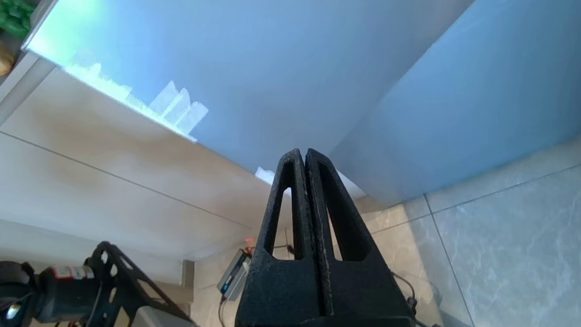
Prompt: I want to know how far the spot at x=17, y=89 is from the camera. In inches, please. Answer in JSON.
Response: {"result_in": 25.4}

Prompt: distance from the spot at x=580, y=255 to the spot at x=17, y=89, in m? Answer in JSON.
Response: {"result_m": 1.421}

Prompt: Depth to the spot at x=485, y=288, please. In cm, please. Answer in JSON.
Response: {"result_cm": 101.2}

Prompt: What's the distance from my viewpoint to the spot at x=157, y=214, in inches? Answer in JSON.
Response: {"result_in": 44.2}

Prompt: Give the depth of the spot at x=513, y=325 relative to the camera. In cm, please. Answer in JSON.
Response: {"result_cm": 94.1}

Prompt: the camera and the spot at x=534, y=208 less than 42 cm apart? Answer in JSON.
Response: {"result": false}

